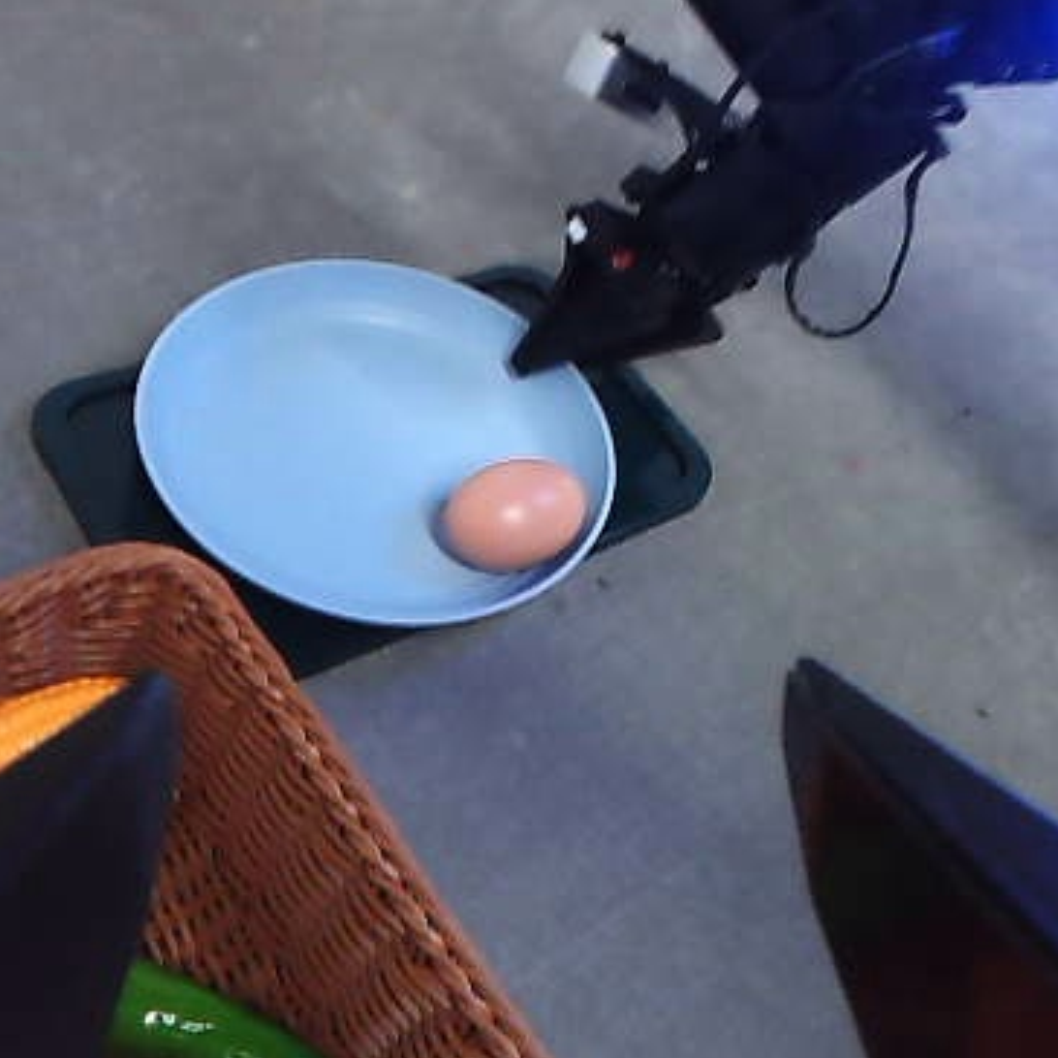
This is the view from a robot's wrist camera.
the depth move for the green pepper to reach the egg, relative to the camera, is farther
Sliding the brown wicker basket at (297, 905) over to the plate at (318, 399) would move it in the image in this vertical direction: up.
With the brown wicker basket at (297, 905) as reference, camera depth of the plate at (318, 399): farther.
